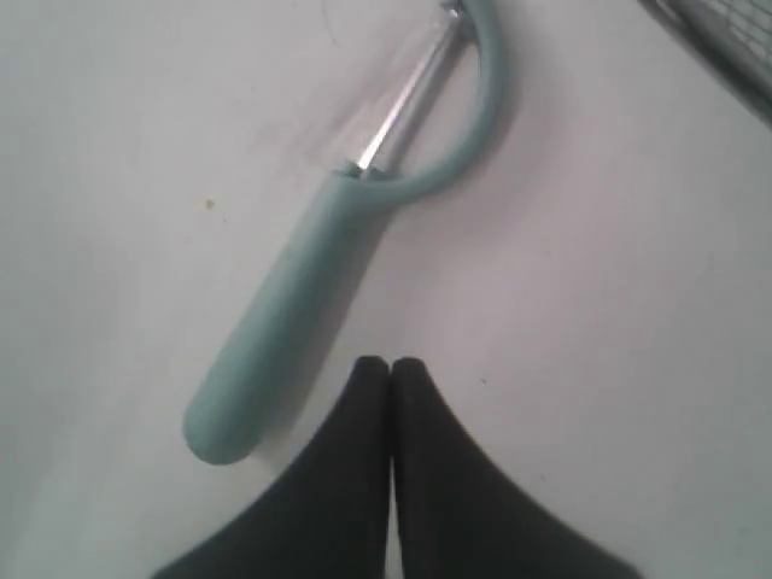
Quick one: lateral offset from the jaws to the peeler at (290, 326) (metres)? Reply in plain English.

0.030 metres left.

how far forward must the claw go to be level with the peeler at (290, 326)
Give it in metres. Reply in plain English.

0.062 metres in the pointing direction.

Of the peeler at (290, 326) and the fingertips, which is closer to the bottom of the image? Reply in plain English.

The fingertips are nearer the bottom of the image than the peeler at (290, 326).

